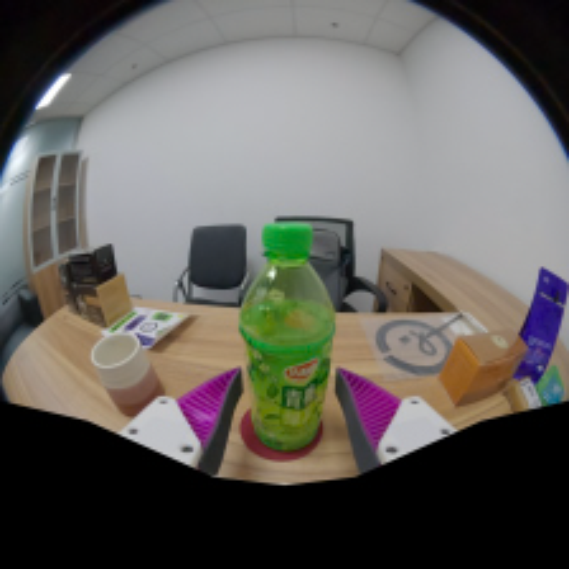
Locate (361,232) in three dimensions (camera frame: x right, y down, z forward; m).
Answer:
(0.515, -0.344, 1.417)

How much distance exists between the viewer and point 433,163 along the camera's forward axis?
42.94 inches

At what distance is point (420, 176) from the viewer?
1241mm

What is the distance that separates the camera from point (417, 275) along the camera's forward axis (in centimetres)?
70.1

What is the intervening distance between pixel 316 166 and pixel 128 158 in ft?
5.194

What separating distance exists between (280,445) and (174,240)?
1.667 m

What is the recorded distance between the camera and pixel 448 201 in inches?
39.70

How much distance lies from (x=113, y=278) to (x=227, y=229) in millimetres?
943

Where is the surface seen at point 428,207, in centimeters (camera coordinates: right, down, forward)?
(100.7, -54.0, 126.5)

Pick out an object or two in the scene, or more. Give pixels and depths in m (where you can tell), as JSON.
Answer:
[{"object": "orange-brown box", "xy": [476, 364]}, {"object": "dark red coaster", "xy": [252, 438], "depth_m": 0.184}, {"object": "dark box", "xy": [97, 280], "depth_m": 0.324}, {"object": "round grey dish", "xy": [415, 336], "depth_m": 0.350}, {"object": "green bottle", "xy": [288, 344], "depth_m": 0.119}, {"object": "wooden table", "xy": [354, 349], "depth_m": 0.334}]

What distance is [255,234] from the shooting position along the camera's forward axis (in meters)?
1.476

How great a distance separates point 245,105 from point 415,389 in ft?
5.728

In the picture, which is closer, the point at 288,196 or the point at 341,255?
the point at 341,255

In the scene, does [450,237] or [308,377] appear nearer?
[308,377]

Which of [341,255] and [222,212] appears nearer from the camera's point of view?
[341,255]

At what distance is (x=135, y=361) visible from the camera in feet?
0.606

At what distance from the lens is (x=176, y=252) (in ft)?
5.075

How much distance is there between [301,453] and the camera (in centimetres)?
16.8
